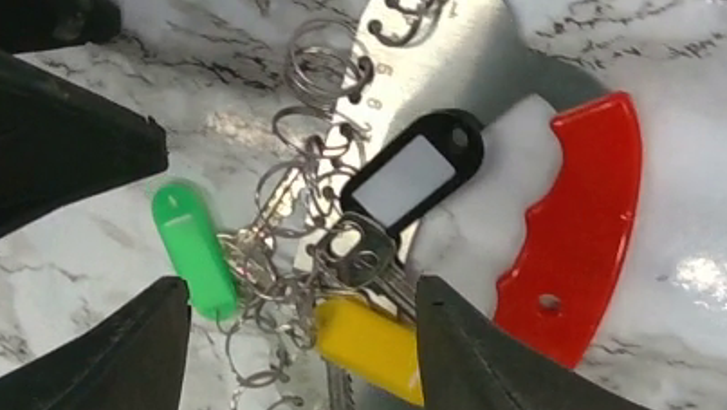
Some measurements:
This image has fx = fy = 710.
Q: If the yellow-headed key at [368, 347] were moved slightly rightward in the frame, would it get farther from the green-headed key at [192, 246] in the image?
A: Yes.
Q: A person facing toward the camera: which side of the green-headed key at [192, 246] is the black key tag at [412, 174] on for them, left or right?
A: Left.
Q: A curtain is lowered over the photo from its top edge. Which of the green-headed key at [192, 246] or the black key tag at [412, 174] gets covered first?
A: The black key tag.
